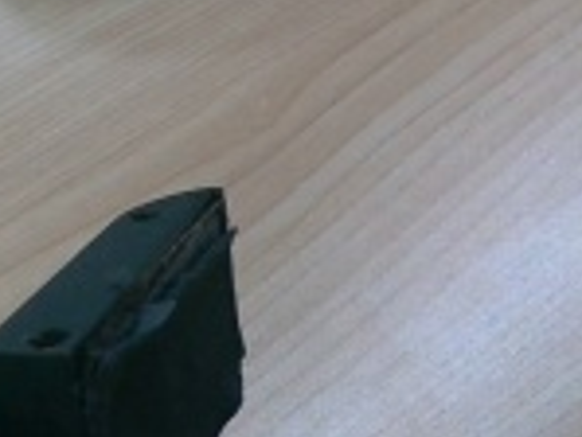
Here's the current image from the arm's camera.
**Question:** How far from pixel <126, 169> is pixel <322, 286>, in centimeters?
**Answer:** 6cm

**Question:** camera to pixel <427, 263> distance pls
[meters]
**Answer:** 0.20m

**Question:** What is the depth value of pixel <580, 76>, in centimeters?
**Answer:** 23cm

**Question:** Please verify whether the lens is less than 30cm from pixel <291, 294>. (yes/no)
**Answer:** yes

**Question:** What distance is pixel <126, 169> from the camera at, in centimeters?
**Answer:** 23cm

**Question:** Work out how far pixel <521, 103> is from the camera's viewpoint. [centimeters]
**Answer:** 22cm

